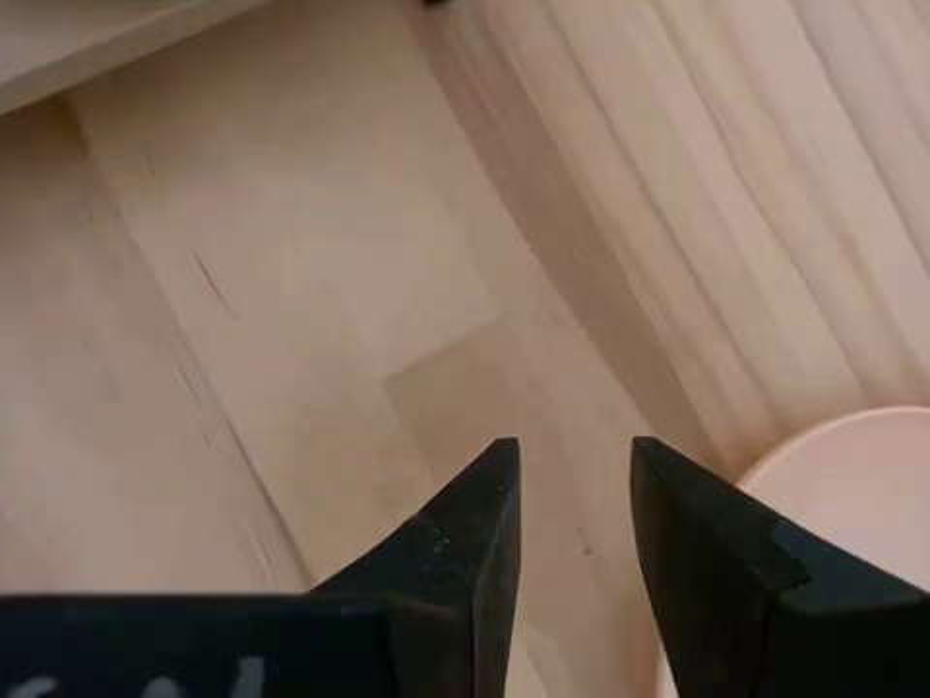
my fingertips and the peach plate @ (915,524): how far apart? Reply in plain English.
About 17.5cm.

